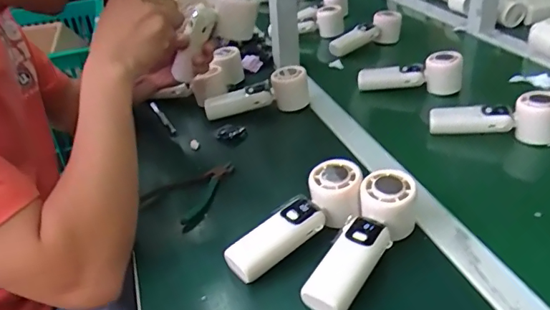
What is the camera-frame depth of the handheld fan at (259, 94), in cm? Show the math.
Edge pixels: (205, 100), (308, 88)
Actual size parallel to the image plane: about 16.9 cm
Size in the image = sqrt((308 - 205)^2 + (100 - 88)^2) = 104 px
Focal length: about 470 px
Depth = focal length * actual size / size in the image = 470 * 16.9 / 104 = 76.4 cm
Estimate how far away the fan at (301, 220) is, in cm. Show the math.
Edge pixels: (232, 271), (361, 171)
Actual size parallel to the image plane: about 17.0 cm
Size in the image = sqrt((361 - 232)^2 + (271 - 171)^2) = 163 px
Depth = focal length * actual size / size in the image = 470 * 17.0 / 163 = 49.0 cm
